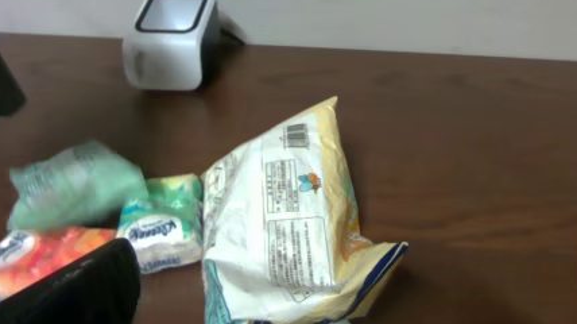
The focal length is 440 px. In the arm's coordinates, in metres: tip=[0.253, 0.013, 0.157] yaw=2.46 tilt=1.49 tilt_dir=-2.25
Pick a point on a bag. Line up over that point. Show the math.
Bag: at (295, 273)
Going straight down, the gripper lands: below the image
Error right in the image ≈ -0.028 m
Error up in the image ≈ 0.097 m
Image right, in the arm's axes = (cos(yaw), sin(yaw)) = (cos(2.46), sin(2.46)) = (-0.777, 0.630)
Image up, in the arm's axes = (-sin(yaw), cos(yaw)) = (-0.630, -0.777)
Move = error right * image right + error up * image up = -0.028 * (-0.777, 0.630) + 0.097 * (-0.630, -0.777) = (-0.039, -0.093) m
New position = tip + move = (0.253, 0.013) + (-0.039, -0.093) = (0.214, -0.080) m
Distance to move = sqrt((-0.039)^2 + (-0.093)^2) = 0.101 m
Lined up already (within 0.02 m)? 0.101 >= 0.02, so no
